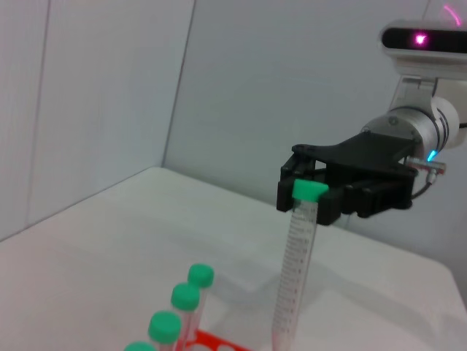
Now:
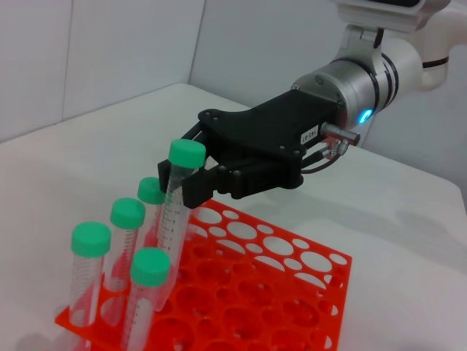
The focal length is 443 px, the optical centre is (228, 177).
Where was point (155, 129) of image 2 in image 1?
[131, 226]
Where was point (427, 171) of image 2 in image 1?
[414, 252]
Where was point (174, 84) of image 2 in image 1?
[149, 168]
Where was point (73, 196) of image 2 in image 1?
[39, 330]
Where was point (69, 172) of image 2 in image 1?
[35, 295]
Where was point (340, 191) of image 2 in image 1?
[333, 288]
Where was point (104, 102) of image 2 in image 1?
[75, 199]
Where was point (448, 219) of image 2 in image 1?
[446, 311]
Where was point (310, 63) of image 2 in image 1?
[289, 145]
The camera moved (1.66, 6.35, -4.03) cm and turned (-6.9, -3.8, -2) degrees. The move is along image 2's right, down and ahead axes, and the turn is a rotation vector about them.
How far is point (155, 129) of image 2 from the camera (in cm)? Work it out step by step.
In image 1: (131, 226)
Lens distortion: small
With the camera's turn undone = (131, 226) rotated by (6.9, 3.8, 2) degrees = (161, 169)
Parallax in y = 169 - 129 = 40 px
Pixels from centre = 169 - 177 = -8 px
Depth = (focal length * move down - pixels from centre * move ahead) / parallax = (443 * 6.35 - (-8) * (-4.03)) / 40 = (2813.05 - 32.24) / 40 = 2780.81 / 40 = 69.5 cm
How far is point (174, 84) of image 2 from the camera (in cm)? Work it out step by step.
In image 1: (149, 168)
Lens distortion: small
With the camera's turn undone = (149, 168) rotated by (6.9, 3.8, 2) degrees = (180, 112)
Parallax in y = 112 - 84 = 28 px
Pixels from centre = 112 - 177 = -65 px
Depth = (focal length * move down - pixels from centre * move ahead) / parallax = (443 * 6.35 - (-65) * (-4.03)) / 28 = (2813.05 - 261.95) / 28 = 2551.1 / 28 = 91.1 cm
